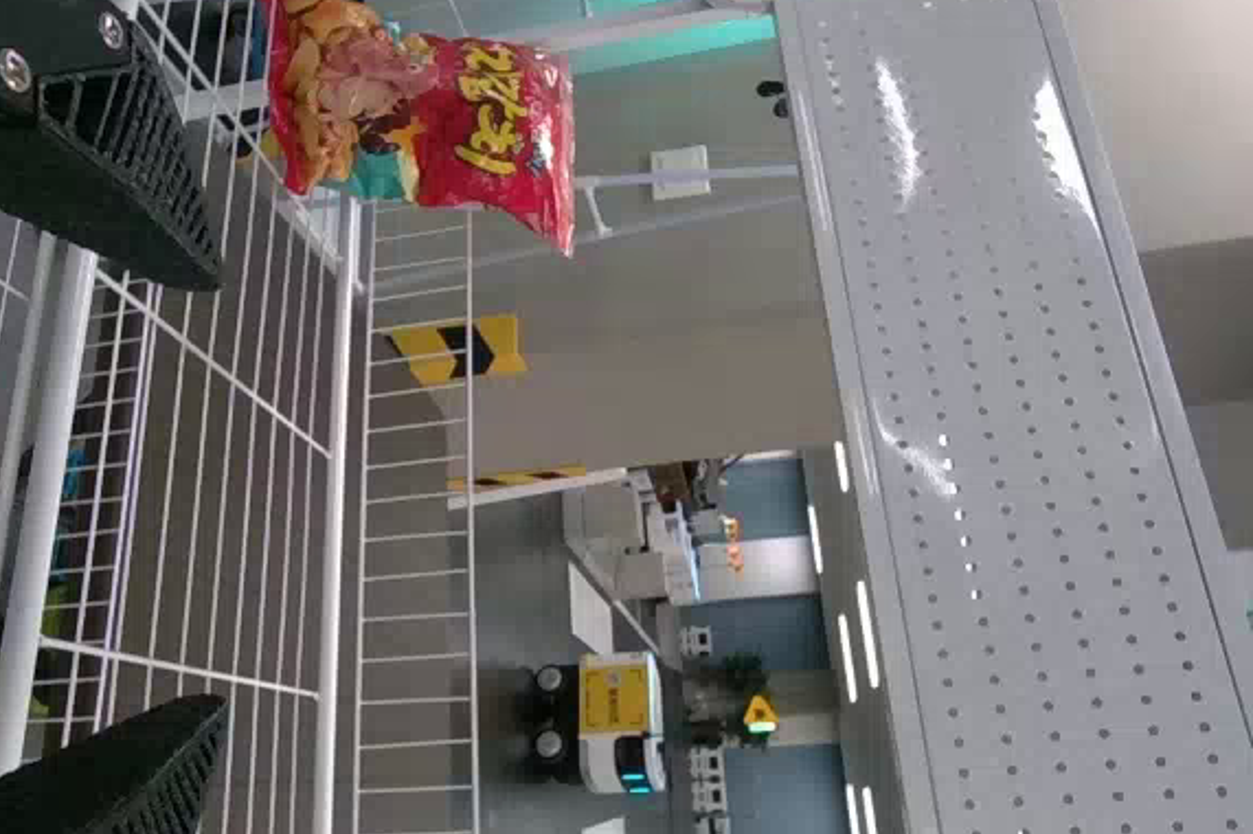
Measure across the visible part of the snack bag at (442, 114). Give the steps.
Real size ≈ 21.6 cm
Edge pixels: (268, 76), (572, 144)
Size in the image = √((572 - 268)² + (144 - 76)²) = 312 px
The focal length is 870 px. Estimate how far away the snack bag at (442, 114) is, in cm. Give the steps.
Depth = focal length · real size / size in the image = 870 · 21.6 / 312 = 60.2 cm
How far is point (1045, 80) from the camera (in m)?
0.591
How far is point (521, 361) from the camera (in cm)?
178.9
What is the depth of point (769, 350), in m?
1.829
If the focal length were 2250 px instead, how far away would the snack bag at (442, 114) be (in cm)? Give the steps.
Depth = focal length · real size / size in the image = 2250 · 21.6 / 312 = 155.8 cm
